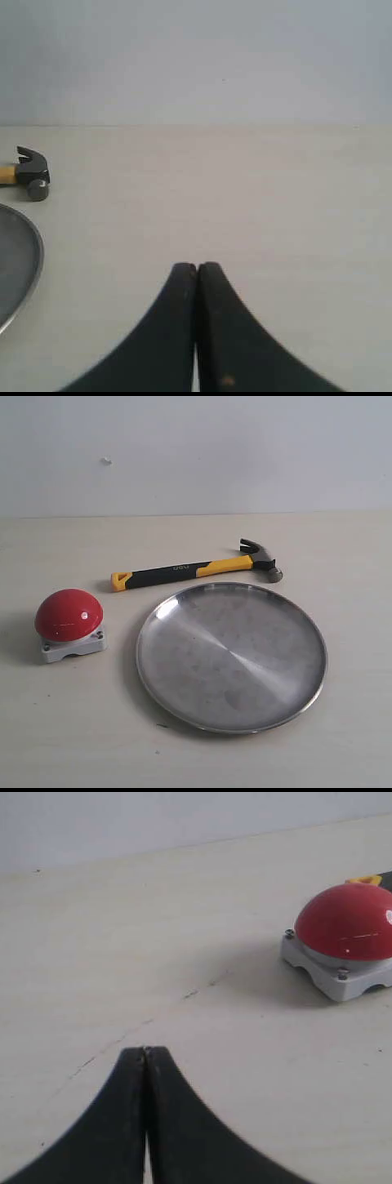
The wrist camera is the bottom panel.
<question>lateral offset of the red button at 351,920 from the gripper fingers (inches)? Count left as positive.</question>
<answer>-6.2</answer>
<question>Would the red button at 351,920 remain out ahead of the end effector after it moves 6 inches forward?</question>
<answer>Yes.</answer>
